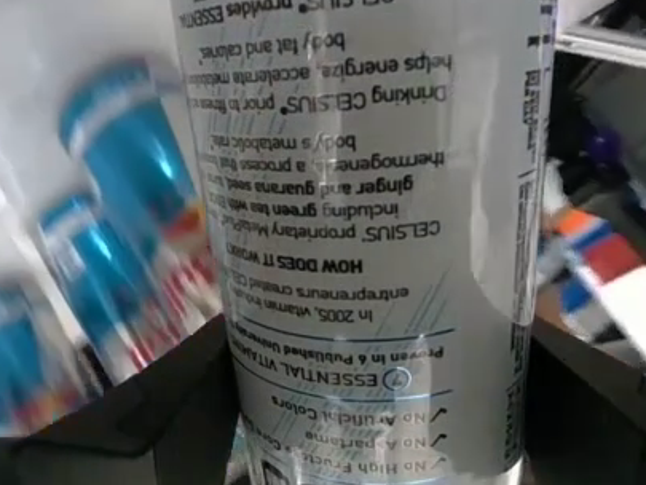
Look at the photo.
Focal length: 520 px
the can at x=354, y=160 z distance from camera ... 6.1 cm
direct distance pixel x=508, y=329–the can at x=354, y=160 ... 3.5 cm
estimated depth of pixel x=356, y=391 ... 7.1 cm
distance camera to pixel x=508, y=329 ... 7.6 cm
which nearer pixel x=26, y=291 or pixel x=488, y=273 ... Pixel x=488, y=273
